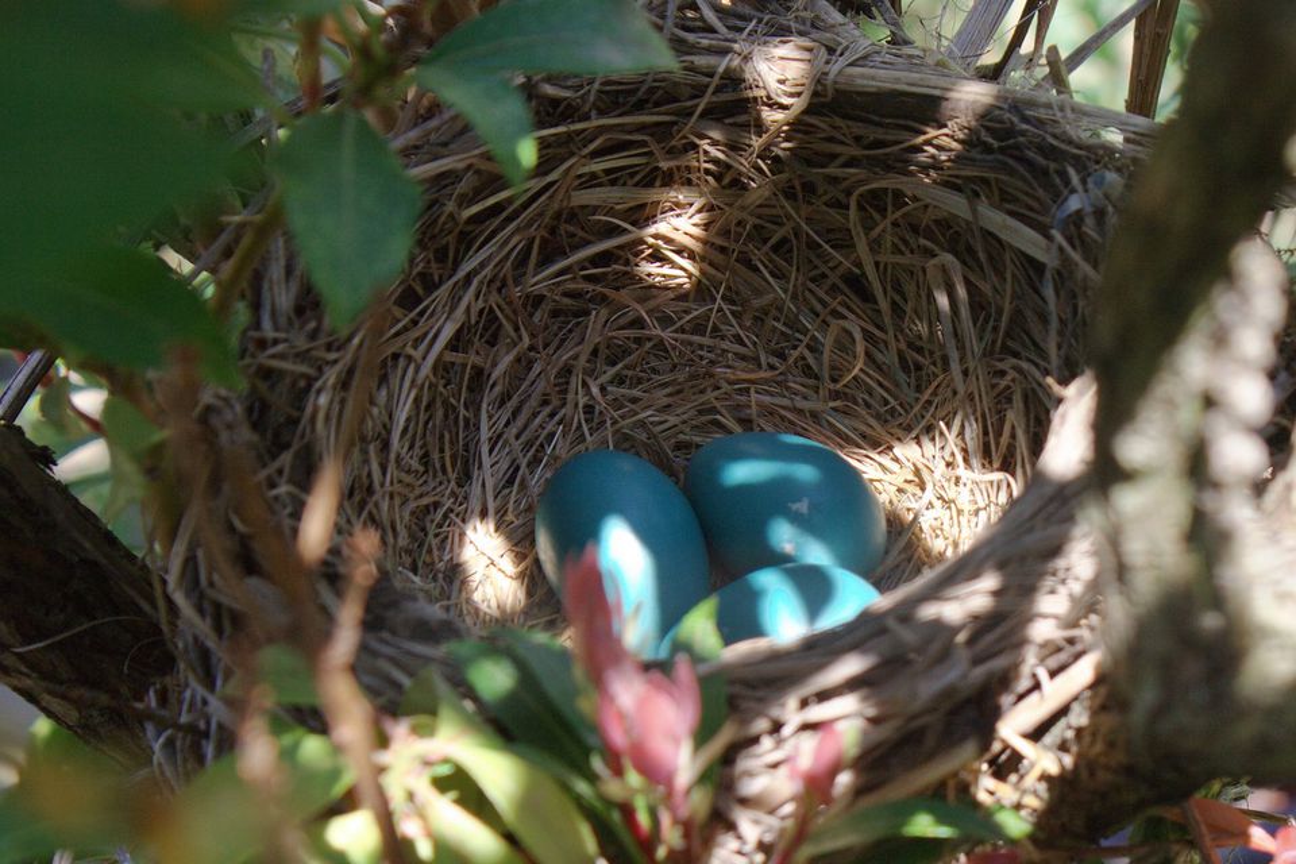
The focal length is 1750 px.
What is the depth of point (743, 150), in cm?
26.5
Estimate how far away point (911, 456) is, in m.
0.277
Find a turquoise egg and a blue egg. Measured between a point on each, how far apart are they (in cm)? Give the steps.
Turquoise egg: at (625, 539), depth ≈ 25.5 cm
Blue egg: at (789, 602), depth ≈ 23.2 cm
Difference across the image ≈ 2.3 cm
Depth difference = 25.5 - 23.2 = 2.3 cm
Straight-line distance = √(difference across the image² + depth difference²) = √(2.3² + 2.3²) = 3.3 cm
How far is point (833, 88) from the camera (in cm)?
24.7
